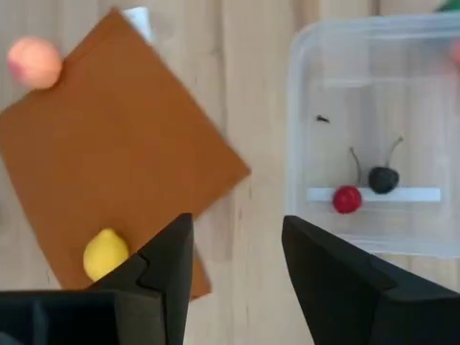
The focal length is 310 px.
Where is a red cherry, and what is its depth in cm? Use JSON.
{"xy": [345, 198], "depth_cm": 27.1}
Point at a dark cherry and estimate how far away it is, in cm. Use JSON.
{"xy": [382, 179], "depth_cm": 26.4}
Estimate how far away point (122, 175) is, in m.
0.332
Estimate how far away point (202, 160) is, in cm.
31.5
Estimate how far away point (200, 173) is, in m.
0.314
